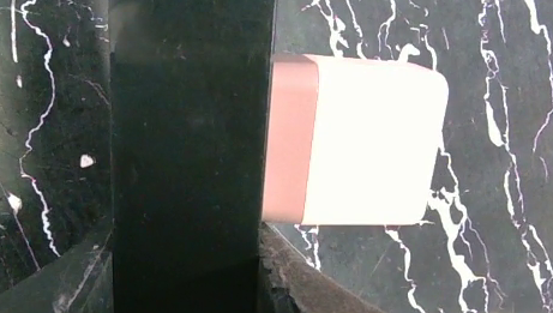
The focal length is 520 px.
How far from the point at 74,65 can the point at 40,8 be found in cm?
2.1

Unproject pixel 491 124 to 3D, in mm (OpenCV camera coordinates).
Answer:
(115, -18, 303)

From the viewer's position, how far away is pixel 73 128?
16.5cm

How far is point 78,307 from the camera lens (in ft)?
0.258

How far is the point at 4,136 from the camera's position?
5.99 inches

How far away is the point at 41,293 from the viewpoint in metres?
0.082

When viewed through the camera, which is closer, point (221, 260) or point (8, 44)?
point (221, 260)

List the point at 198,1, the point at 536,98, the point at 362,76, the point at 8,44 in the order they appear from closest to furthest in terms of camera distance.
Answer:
the point at 198,1 < the point at 362,76 < the point at 8,44 < the point at 536,98

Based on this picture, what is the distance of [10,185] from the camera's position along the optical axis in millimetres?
154

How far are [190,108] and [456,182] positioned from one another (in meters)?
0.220

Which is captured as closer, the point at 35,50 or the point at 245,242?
the point at 245,242

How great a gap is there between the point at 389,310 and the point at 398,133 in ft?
0.507

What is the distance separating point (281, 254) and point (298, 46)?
13.1 centimetres

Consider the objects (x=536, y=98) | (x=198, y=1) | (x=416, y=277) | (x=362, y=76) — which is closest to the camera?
(x=198, y=1)

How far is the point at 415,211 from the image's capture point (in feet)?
0.456

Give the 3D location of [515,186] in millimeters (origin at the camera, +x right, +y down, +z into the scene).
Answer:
(134, 17, 319)

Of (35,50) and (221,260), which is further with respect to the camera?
(35,50)

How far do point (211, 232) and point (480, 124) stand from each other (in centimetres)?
22.8

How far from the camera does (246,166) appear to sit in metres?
0.103

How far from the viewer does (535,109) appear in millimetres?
329

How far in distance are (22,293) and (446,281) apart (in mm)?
245

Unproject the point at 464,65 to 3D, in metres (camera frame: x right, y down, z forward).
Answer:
(0.096, -0.047, 0.288)

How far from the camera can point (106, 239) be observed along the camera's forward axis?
114mm
